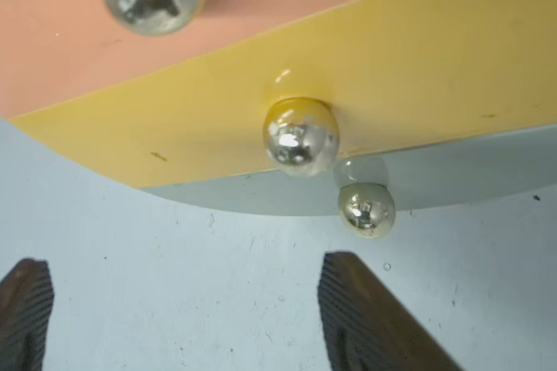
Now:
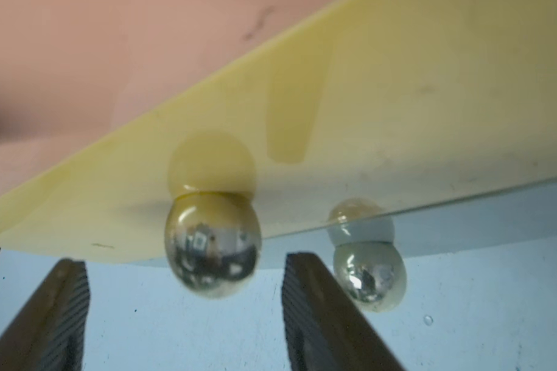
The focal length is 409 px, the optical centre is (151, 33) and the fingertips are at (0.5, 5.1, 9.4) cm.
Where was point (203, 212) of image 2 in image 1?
[298, 108]
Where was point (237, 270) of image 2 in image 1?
[320, 158]
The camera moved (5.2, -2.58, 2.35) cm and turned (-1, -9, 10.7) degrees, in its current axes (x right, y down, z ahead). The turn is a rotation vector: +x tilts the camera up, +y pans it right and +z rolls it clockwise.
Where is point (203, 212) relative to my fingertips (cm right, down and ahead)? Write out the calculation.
Match in image 1: (298, 108)
Lens distortion: small
With the camera's turn undone = (298, 108) rotated by (1, 9, -10.7) degrees = (387, 69)
Disparity in x = 387 − 203 = 184 px
Pixels from centre = 387 − 151 = 236 px
Depth = (focal length × move right − pixels from centre × move ahead) / disparity = (409 × 5.2 − 236 × 2.35) / 184 = (2126.8 − 554.6) / 184 = 1572.2 / 184 = 8.5 cm
Right of the camera ≈ 1.1 cm
Down from the camera ≈ 3.5 cm
Offset = (right, down, depth) − fingertips = (1.1, 3.5, 8.5) − (0.5, 5.1, 9.4) = (0.6, -1.6, -0.9) cm
Between the fingers? maybe
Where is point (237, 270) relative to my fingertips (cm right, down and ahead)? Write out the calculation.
Match in image 1: (320, 158)
Lens distortion: small
With the camera's turn undone = (320, 158) rotated by (1, 9, -10.7) degrees = (422, 118)
Disparity in x = 422 − 237 = 185 px
Pixels from centre = 422 − 151 = 271 px
Depth = (focal length × move right − pixels from centre × move ahead) / disparity = (409 × 5.2 − 271 × 2.35) / 185 = (2126.8 − 636.85) / 185 = 1489.95 / 185 = 8.1 cm
Right of the camera ≈ 1.7 cm
Down from the camera ≈ 4.4 cm
Offset = (right, down, depth) − fingertips = (1.7, 4.4, 8.1) − (0.5, 5.1, 9.4) = (1.2, -0.7, -1.3) cm
Between the fingers? maybe
